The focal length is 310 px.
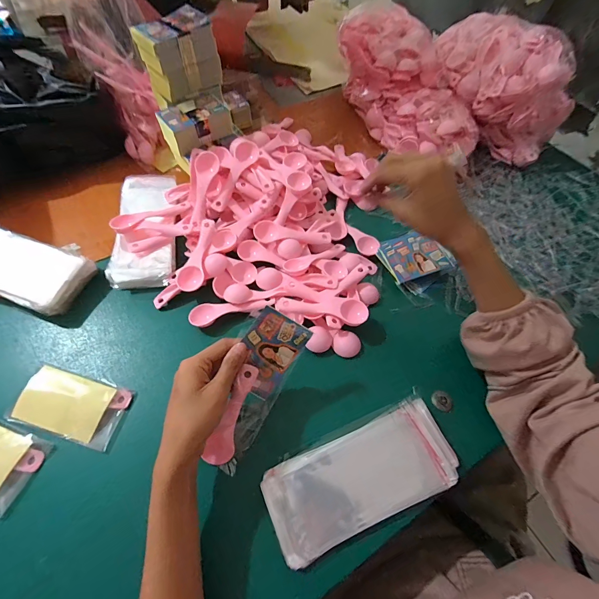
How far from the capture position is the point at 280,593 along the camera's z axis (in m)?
0.282

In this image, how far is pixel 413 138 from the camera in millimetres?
543

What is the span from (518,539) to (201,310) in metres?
0.516

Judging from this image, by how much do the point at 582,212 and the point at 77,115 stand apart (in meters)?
0.854

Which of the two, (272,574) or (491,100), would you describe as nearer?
(272,574)

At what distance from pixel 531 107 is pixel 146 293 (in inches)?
27.68

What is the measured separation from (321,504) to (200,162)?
1.496 feet

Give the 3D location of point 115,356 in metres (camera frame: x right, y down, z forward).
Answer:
(-0.229, 0.071, 0.385)

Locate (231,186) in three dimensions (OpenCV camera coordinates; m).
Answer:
(-0.101, -0.169, 0.463)

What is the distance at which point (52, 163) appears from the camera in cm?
49.9

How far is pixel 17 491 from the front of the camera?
31.2 centimetres

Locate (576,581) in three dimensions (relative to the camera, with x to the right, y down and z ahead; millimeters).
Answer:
(215, 220, 241)

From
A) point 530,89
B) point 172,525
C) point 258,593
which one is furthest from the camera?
point 530,89

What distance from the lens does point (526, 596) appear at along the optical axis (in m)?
0.259

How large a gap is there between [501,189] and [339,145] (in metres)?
0.313

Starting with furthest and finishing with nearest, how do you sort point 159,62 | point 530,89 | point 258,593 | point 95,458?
1. point 530,89
2. point 159,62
3. point 95,458
4. point 258,593

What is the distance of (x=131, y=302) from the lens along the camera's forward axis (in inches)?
16.80

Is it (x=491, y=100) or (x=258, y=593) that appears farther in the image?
(x=491, y=100)

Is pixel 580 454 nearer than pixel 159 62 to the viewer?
Yes

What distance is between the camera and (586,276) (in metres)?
0.460

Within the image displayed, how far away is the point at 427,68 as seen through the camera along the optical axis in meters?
0.567

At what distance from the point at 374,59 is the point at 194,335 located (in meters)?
0.574

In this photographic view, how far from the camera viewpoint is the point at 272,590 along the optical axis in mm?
283
